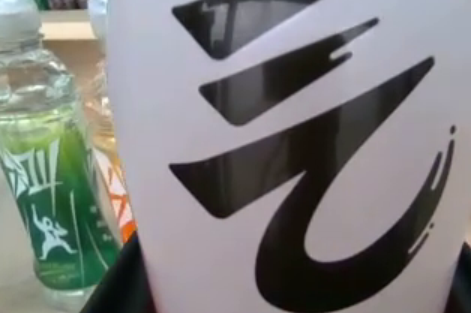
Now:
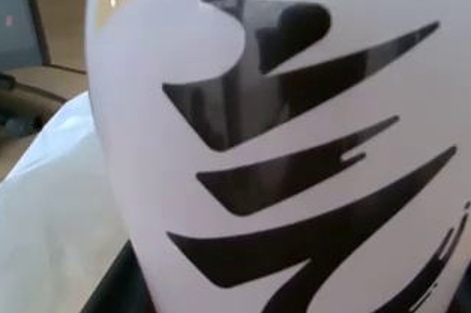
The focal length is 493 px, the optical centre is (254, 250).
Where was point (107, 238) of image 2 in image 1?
out of view
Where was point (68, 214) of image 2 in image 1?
out of view
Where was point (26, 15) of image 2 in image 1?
out of view
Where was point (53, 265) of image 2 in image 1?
out of view
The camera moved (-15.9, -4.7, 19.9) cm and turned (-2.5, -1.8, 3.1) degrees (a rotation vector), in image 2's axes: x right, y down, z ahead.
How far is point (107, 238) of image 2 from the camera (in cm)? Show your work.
In image 1: out of view, so can't triangulate
Depth by eye ≈ 20.8 cm
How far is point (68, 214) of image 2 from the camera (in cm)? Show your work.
In image 1: out of view, so can't triangulate
Depth by eye ≈ 18.4 cm
